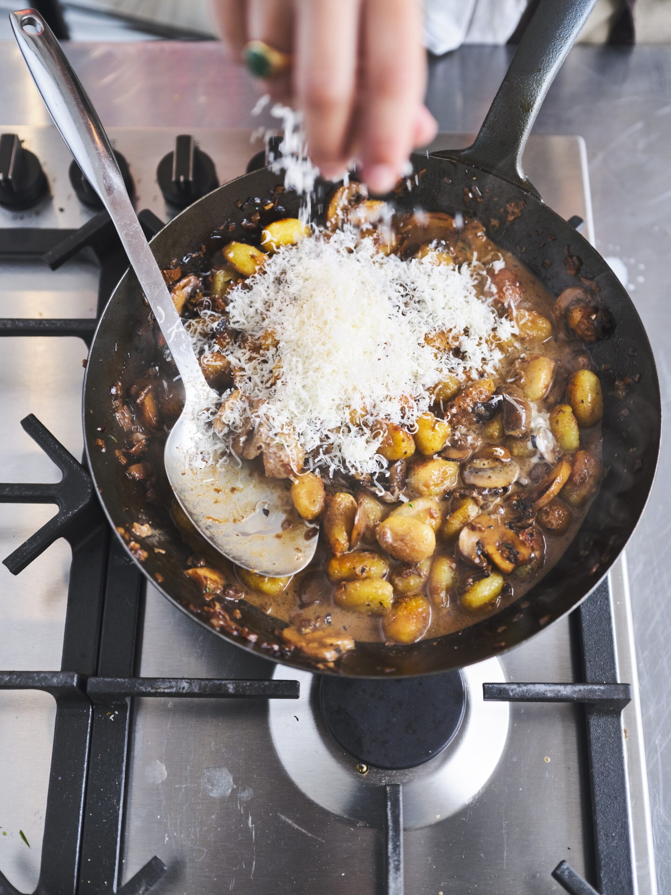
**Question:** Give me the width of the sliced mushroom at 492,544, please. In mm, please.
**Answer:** 26 millimetres or so.

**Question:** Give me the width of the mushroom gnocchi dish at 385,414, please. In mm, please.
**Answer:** 245 millimetres or so.

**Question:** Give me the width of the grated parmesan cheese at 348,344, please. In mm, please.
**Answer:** 131 millimetres or so.

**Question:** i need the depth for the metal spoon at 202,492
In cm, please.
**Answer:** Somewhere near 49.1 centimetres.

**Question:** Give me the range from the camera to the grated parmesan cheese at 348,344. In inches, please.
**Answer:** Roughly 19.1 inches.

